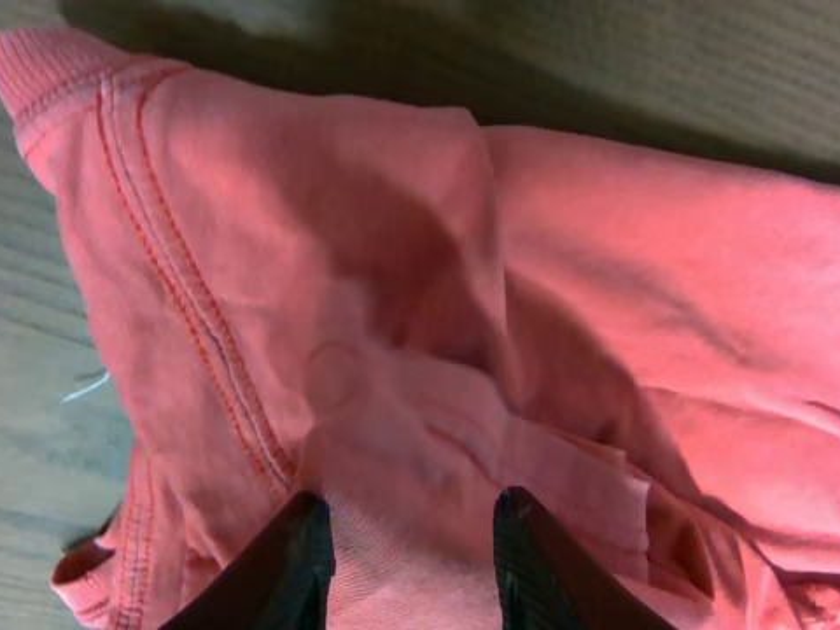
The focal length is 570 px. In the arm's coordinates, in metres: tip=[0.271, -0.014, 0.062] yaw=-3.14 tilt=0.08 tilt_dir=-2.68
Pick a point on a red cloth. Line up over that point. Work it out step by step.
Red cloth: pixel (431, 308)
Going straight down, the gripper lands at: (403, 458)
Error right in the image ≈ 0.008 m
Error up in the image ≈ 0.019 m
Image right, in the arm's axes = (cos(yaw), sin(yaw)) = (cos(-3.14), sin(-3.14)) = (-1.000, -0.002)
Image up, in the arm's axes = (-sin(yaw), cos(yaw)) = (0.002, -1.000)
Move = error right × image right + error up × image up = 0.008 × (-1.000, -0.002) + 0.019 × (0.002, -1.000) = (-0.008, -0.019) m
Goal = tip + move = (0.271, -0.014) + (-0.008, -0.019) = (0.263, -0.033) m
Distance to move = √((-0.008)² + (-0.019)²) = 0.021 m
Already lined up (within 0.02 m)? 0.021 ≥ 0.02, so no
